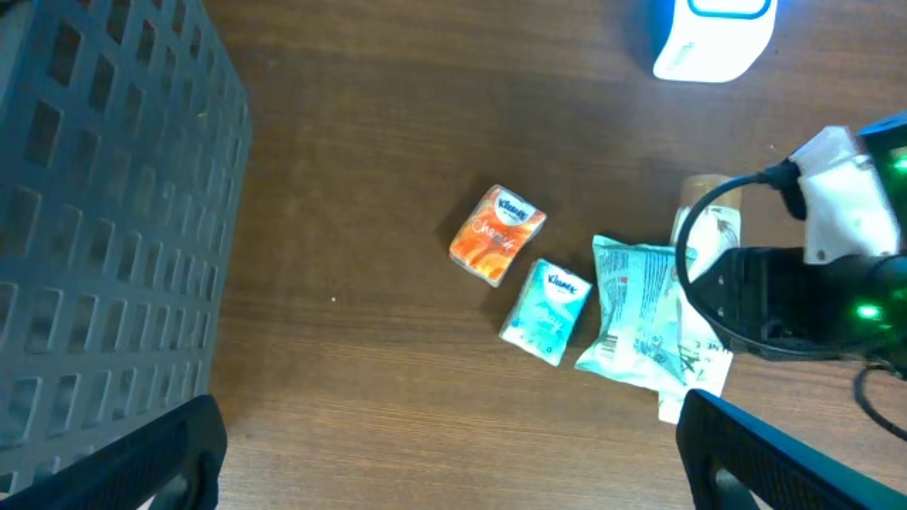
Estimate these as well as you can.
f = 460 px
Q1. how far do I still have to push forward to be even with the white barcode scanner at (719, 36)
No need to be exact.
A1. Looks like 15 inches.

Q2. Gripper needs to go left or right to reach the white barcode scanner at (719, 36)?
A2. Right, judging by the image.

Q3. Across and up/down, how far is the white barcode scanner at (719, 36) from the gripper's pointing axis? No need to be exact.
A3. Go 9 inches to the right and 3 inches up.

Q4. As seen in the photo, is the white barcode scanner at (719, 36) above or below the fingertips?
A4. In the photo, the white barcode scanner at (719, 36) is above the fingertips.

